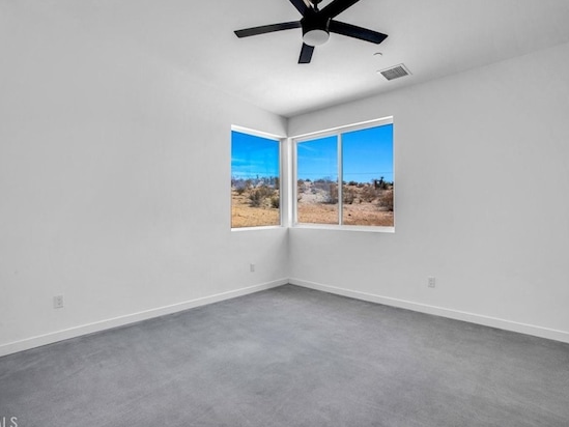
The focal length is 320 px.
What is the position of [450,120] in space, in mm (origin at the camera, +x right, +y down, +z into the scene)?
(1811, -1018, 3560)

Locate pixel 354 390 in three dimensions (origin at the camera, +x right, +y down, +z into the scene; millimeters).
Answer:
(453, 1145, 2097)

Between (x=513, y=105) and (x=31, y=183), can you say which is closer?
(x=31, y=183)

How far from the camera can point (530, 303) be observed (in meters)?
3.11

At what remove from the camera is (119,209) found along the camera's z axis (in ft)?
10.4

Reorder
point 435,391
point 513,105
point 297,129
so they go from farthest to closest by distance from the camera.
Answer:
point 297,129, point 513,105, point 435,391

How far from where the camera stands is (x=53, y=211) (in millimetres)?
2728

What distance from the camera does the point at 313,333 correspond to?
307cm

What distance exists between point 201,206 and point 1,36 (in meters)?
2.32

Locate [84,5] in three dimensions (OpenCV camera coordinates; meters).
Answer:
(-1.56, -1.62, 2.42)

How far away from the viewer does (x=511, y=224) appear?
320 centimetres

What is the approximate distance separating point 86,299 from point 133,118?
72.4 inches

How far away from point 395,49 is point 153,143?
2.61 meters

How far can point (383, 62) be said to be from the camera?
10.7ft

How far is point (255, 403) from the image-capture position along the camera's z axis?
6.32ft

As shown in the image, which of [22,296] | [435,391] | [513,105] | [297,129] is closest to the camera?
[435,391]

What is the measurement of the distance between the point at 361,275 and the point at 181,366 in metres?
2.63

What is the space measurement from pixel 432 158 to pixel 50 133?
386 cm

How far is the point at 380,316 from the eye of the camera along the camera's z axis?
3.58 meters

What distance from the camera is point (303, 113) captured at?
4.94 meters

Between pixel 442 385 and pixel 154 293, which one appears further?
pixel 154 293

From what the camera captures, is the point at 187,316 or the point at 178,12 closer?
the point at 178,12

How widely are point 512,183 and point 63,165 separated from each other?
13.8 feet
